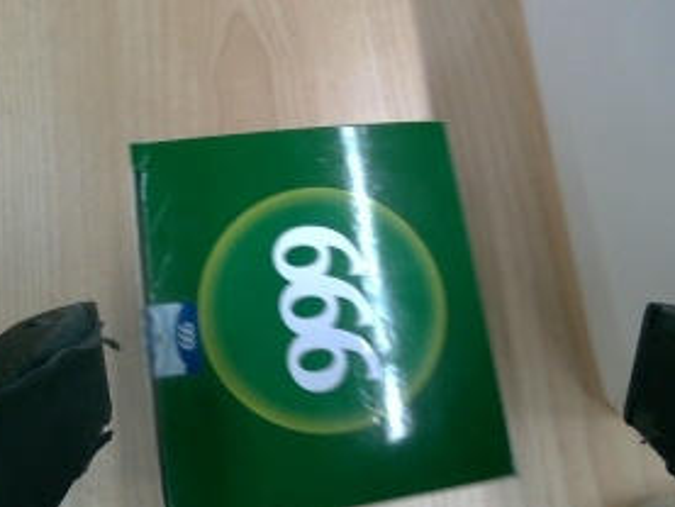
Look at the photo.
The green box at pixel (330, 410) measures 0.073m across.
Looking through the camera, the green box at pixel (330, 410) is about 0.111m away.
